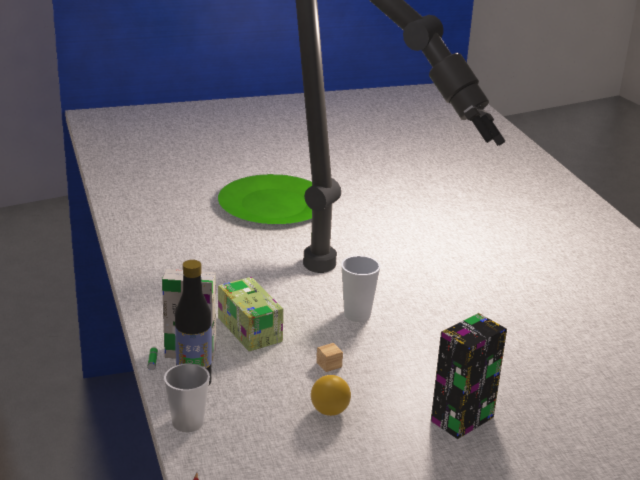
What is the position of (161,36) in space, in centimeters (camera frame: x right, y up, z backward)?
(-42.9, 55.1, -283.3)

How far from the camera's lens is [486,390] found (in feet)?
5.548

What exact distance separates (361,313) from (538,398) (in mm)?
370

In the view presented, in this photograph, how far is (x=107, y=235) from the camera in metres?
2.241

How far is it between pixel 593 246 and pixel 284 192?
712 mm

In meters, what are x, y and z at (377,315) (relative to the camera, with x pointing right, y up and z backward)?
(0.110, -0.145, -2.007)

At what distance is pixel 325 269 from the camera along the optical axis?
213.3cm

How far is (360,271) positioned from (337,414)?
362 mm

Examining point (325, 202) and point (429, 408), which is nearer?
point (429, 408)

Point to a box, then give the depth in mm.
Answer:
[468, 374], 1633 mm

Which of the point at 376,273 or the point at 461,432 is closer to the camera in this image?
the point at 461,432

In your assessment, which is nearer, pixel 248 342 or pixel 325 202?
pixel 248 342

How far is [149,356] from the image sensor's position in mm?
1837

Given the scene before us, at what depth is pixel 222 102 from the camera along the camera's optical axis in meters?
2.949

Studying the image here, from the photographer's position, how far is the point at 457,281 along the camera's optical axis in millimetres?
2132

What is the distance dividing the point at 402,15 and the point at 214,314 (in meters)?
0.624

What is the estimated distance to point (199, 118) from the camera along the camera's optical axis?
283.9cm

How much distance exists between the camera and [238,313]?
1.884 metres

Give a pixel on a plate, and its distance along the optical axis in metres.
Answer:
(267,199), 2.415 metres
